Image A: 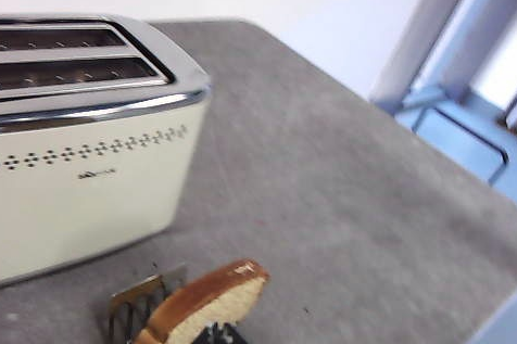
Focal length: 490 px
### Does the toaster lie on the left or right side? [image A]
left

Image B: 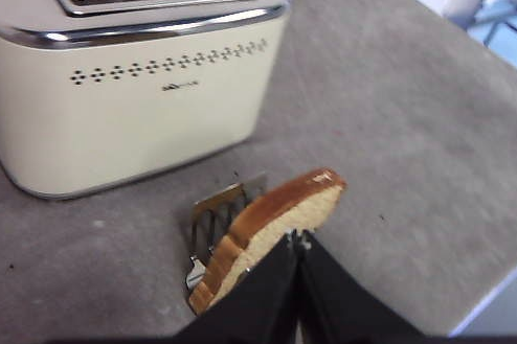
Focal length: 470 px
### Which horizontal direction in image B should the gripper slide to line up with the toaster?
left

